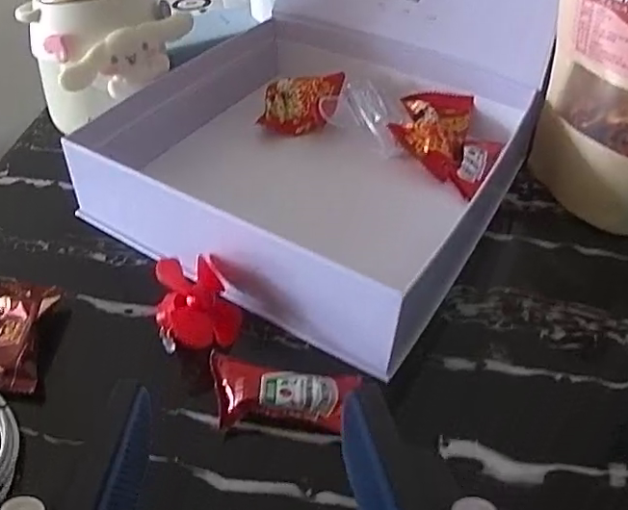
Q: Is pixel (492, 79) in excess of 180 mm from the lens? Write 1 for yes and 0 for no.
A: 1
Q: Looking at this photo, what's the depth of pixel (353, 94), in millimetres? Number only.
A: 396
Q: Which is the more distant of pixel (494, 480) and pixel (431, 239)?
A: pixel (431, 239)
